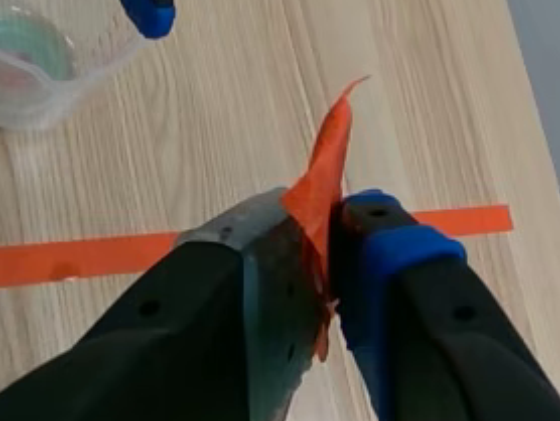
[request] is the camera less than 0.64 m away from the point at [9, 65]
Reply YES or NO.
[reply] YES
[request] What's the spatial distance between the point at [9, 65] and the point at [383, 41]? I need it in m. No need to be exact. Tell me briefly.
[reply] Just about 0.29 m.
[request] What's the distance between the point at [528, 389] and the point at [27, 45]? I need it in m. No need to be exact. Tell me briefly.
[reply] It's about 0.40 m.
